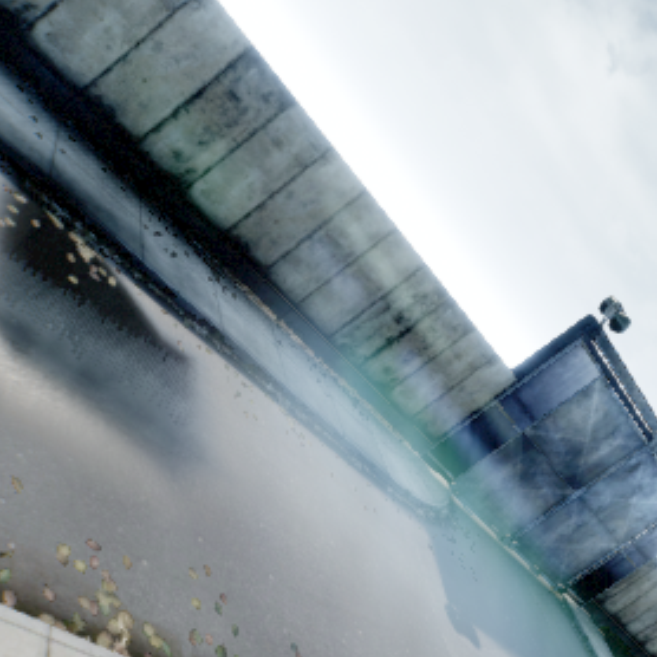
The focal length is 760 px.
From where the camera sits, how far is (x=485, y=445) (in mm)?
21155

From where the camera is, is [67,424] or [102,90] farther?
[102,90]

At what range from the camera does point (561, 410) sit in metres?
21.2

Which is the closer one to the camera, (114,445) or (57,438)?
(57,438)

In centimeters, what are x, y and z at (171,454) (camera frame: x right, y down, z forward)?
(-191, 161, 986)

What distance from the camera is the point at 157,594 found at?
774 cm

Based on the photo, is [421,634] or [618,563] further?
[618,563]

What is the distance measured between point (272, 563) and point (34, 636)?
456 cm

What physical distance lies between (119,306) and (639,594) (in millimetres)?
25020

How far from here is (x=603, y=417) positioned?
21723 mm

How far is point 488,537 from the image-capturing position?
73.6 feet

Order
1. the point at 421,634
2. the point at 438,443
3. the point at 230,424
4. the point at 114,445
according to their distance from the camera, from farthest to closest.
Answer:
1. the point at 438,443
2. the point at 421,634
3. the point at 230,424
4. the point at 114,445

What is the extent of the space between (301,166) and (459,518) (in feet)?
35.9

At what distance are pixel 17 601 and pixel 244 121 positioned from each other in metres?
10.7

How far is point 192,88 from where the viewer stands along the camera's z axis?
14.5 meters

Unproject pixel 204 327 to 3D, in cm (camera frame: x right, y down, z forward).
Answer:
(-209, 0, 1378)

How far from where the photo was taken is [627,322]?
20.0m

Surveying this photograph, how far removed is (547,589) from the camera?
24991mm

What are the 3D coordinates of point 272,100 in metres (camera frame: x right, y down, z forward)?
(-0.96, -4.35, 14.91)

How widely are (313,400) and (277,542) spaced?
17.6 feet

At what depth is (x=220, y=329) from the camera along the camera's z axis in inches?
548

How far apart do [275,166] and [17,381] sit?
857cm

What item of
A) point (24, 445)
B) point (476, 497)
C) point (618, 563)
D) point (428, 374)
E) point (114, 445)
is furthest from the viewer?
point (618, 563)
